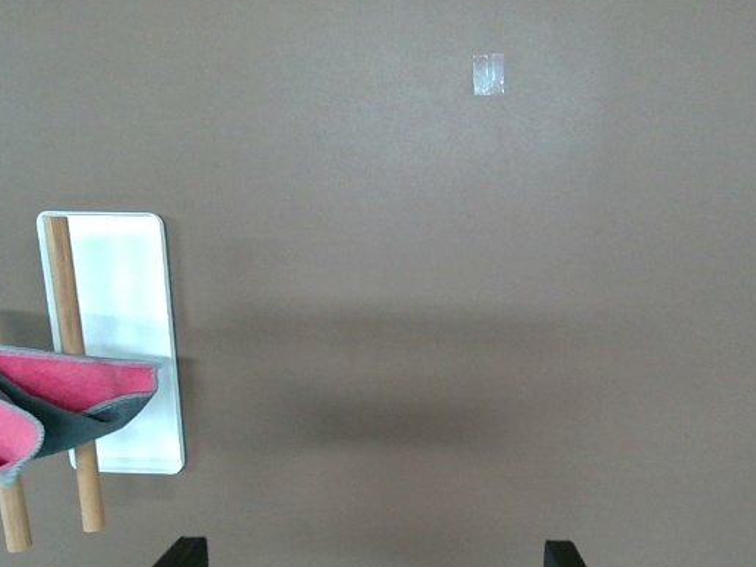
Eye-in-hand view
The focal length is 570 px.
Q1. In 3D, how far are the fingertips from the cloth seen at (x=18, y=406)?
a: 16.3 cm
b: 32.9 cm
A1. b

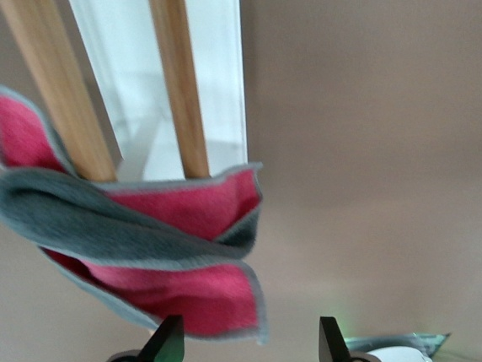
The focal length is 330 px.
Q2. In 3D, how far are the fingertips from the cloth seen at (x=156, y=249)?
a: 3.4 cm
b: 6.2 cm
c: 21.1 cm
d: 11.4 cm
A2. b

